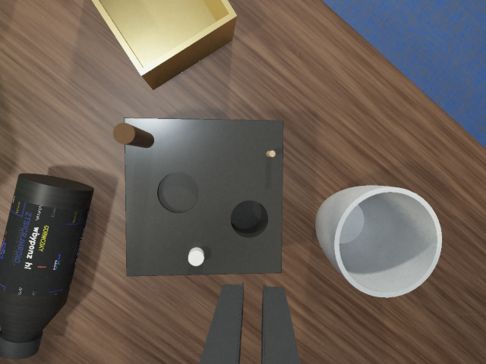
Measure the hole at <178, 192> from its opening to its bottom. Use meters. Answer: 0.006
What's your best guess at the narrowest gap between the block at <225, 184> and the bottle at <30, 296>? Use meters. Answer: 0.035
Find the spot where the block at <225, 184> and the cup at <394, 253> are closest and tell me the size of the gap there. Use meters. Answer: 0.031
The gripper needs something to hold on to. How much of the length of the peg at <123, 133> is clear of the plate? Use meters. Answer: 0.063
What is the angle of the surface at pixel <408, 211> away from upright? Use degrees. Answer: 4
